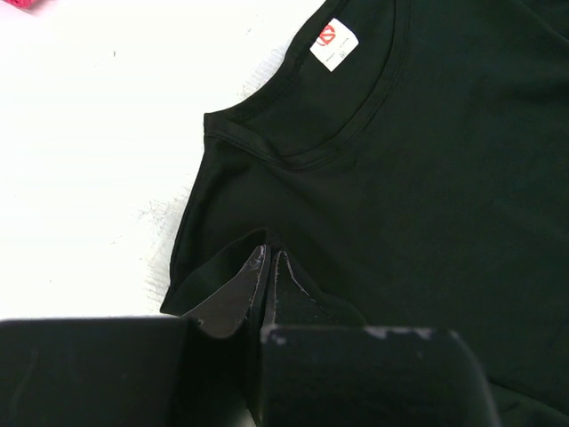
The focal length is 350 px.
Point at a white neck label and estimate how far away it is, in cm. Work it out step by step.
Position in the image: (335, 44)
Opposite edges: (318, 59), (348, 29)
Size in pixels = √((348 - 318)² + (59 - 29)²) = 42 px
True size ≈ 3.0 cm
Distance from the camera = focal length × true size / size in pixels = 350 × 3.0 / 42 = 25.0 cm
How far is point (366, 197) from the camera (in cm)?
25.8
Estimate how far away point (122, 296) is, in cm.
23.3
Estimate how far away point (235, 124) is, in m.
0.229
